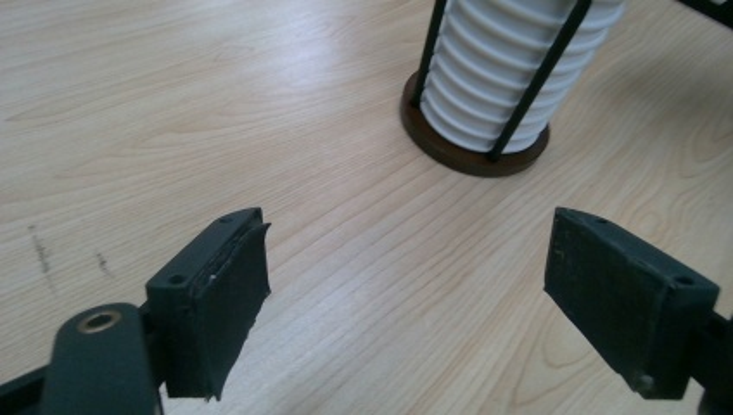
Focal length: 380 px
### What is the true 3D distance from pixel (x=223, y=287) to pixel (x=306, y=286)?
11.4 cm

### Could you estimate how far pixel (x=31, y=151) is from the camera?
20.6 cm

### Which one is less deep in the scene, pixel (x=227, y=21) or pixel (x=379, y=315)?
pixel (x=379, y=315)

### How far does the camera sit from pixel (x=223, y=287)?
7.5 cm

